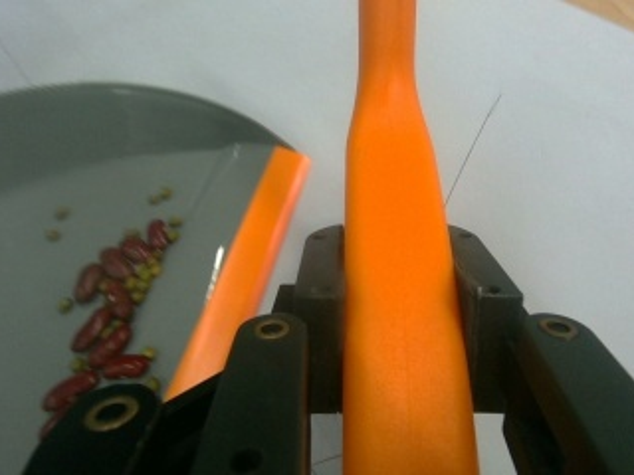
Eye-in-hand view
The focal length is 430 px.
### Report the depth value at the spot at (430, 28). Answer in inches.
Approximately 10.2 inches

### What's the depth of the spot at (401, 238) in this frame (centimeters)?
Approximately 9.1 centimeters

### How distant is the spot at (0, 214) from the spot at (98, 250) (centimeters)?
Approximately 5.0 centimeters

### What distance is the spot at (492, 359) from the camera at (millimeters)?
Approximately 75 millimeters

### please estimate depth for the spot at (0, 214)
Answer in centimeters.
Approximately 19.3 centimeters

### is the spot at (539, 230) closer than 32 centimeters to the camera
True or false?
True

